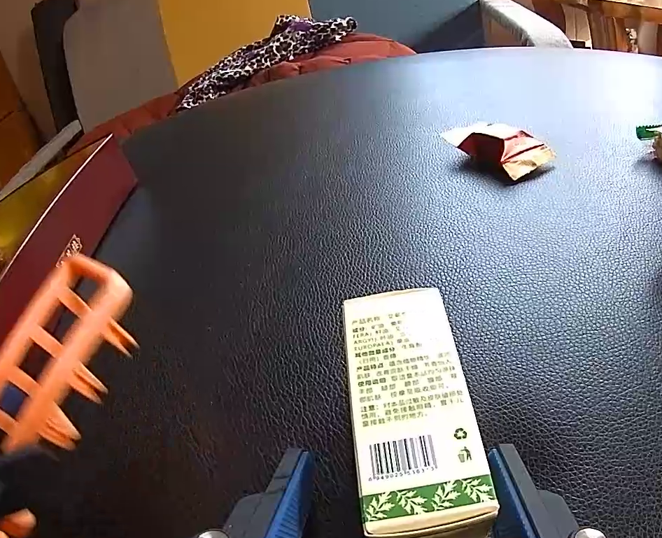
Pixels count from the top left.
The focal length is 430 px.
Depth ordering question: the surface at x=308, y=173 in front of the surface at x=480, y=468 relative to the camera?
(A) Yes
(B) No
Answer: B
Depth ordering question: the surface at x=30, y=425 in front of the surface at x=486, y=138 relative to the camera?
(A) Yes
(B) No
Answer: A
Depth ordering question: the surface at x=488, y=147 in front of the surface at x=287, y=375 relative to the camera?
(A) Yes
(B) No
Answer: B
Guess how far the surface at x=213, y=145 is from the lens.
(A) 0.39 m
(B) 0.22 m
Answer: A
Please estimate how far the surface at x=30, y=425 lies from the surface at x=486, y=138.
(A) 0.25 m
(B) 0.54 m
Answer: A
